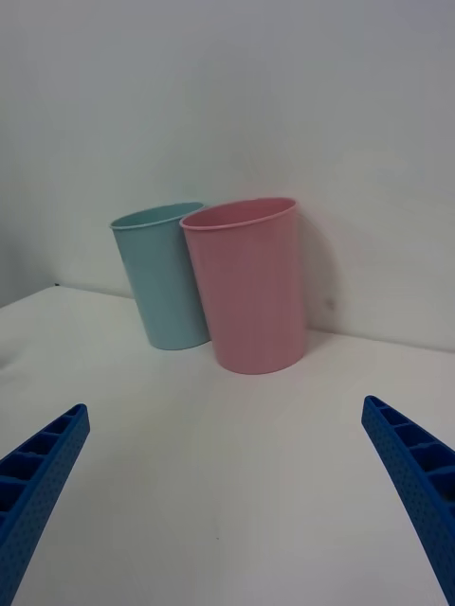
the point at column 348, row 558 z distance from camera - 292 millimetres.
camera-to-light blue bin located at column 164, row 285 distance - 593 millimetres.
